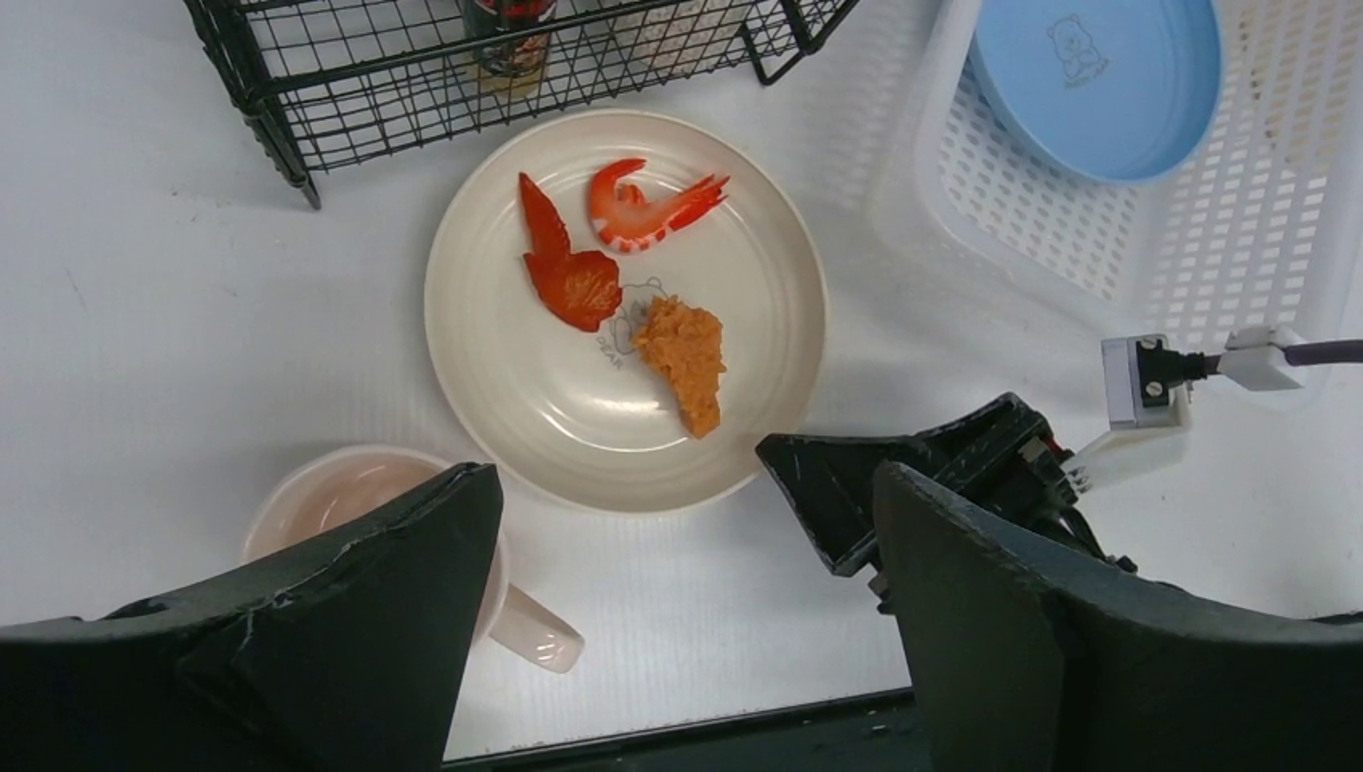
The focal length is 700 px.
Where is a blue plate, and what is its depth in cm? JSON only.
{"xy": [1095, 68], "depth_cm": 44.9}
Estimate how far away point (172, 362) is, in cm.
30.1
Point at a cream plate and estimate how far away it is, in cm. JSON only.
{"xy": [564, 409], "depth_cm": 34.7}
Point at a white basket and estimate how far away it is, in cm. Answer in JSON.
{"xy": [1204, 253], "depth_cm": 42.5}
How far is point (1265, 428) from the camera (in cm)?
48.9
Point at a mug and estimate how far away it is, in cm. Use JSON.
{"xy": [523, 626], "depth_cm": 29.3}
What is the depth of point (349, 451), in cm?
23.9
